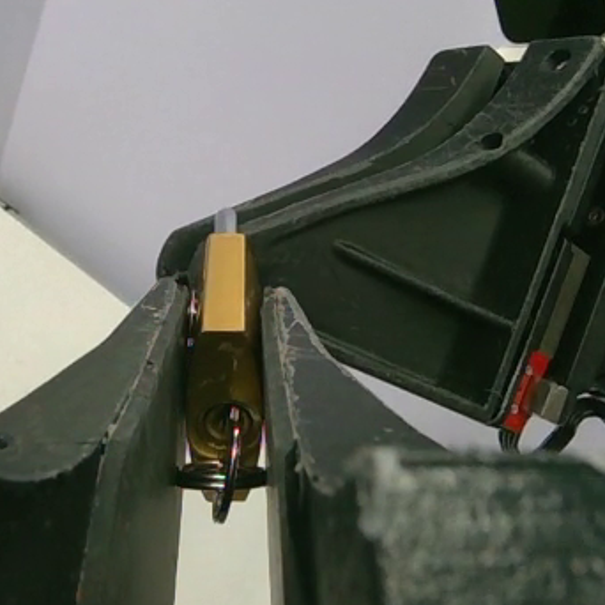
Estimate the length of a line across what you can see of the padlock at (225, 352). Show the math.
Physical size ≈ 4.0 cm
Edges: (225, 232), (225, 460)
Apparent size = 460 - 232 = 228 px
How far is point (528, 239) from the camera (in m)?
0.180
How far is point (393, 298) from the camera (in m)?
0.176
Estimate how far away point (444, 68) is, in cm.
21.4
